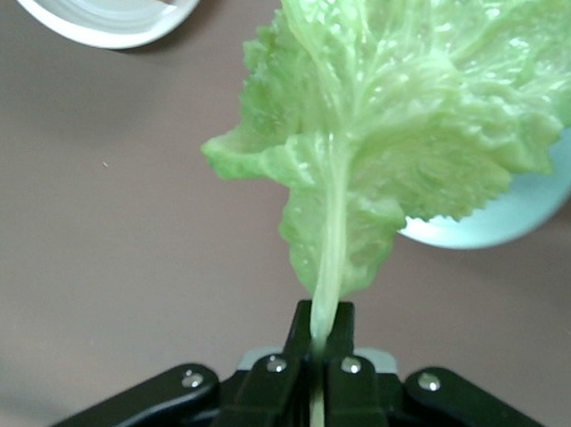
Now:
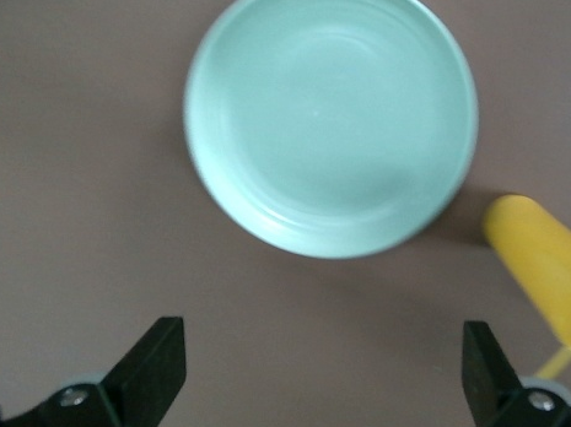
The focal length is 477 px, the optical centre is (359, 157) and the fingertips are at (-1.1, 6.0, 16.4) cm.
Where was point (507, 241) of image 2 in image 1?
out of view
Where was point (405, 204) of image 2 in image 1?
[531, 198]
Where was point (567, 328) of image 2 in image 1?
out of view
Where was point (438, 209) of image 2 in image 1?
[563, 199]
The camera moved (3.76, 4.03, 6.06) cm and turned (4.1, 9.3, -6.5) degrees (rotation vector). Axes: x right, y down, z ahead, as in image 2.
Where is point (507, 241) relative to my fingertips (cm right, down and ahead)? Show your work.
Match in image 1: out of view, so can't triangulate
Estimated depth ~ 31.2 cm
Right of the camera = (x - centre x) * depth / focal length = (507 - 359) * 31.2 / 477 = 9.7 cm
Down from the camera = (y - centre y) * depth / focal length = (241 - 157) * 31.2 / 477 = 5.5 cm
From the fingertips = (right, down, depth) - fingertips = (9.7, 5.5, 31.2) - (-1.1, 6.0, 16.4) = (10.8, -0.5, 14.8) cm
Between the fingers? no
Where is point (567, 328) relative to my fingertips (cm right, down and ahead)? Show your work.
Match in image 1: out of view, so can't triangulate
Estimated depth ~ 23.3 cm
Right of the camera = (x - centre x) * depth / focal length = (567 - 359) * 23.3 / 477 = 10.2 cm
Down from the camera = (y - centre y) * depth / focal length = (328 - 157) * 23.3 / 477 = 8.4 cm
From the fingertips = (right, down, depth) - fingertips = (10.2, 8.4, 23.3) - (-1.1, 6.0, 16.4) = (11.3, 2.4, 6.9) cm
Between the fingers? no
